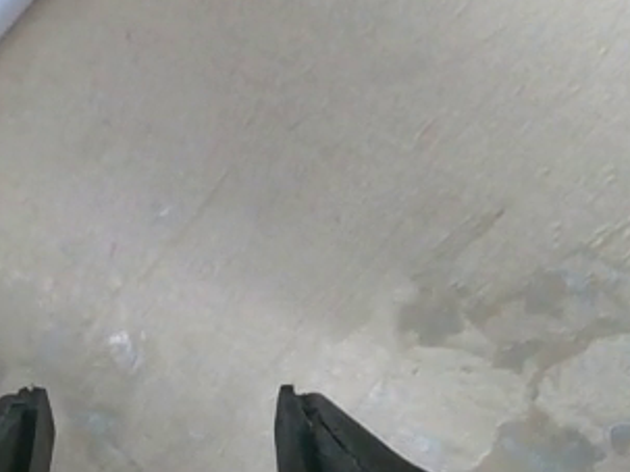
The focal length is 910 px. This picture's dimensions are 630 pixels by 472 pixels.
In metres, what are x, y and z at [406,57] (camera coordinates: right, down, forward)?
(0.023, -0.047, 0.242)

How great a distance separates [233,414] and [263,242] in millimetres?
50

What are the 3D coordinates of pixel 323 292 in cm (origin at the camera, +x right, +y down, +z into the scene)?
(0.1, 1.5, 25.0)

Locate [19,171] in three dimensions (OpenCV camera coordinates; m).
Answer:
(-0.088, -0.019, 0.260)

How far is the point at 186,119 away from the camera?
251 millimetres

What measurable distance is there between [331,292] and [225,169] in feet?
0.146

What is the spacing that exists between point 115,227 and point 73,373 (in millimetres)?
46

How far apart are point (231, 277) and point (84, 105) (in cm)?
6.6

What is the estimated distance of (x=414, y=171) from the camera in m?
0.244

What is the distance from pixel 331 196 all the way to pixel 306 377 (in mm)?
50

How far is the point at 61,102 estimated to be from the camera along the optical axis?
25.6 cm

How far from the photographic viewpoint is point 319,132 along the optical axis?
0.246 metres

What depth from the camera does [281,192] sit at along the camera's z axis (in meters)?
0.249

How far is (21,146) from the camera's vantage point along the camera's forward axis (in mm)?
259

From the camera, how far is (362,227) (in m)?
0.247

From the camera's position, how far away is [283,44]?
0.246m

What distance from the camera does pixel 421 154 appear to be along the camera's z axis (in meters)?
0.243

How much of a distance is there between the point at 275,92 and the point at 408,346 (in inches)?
3.03
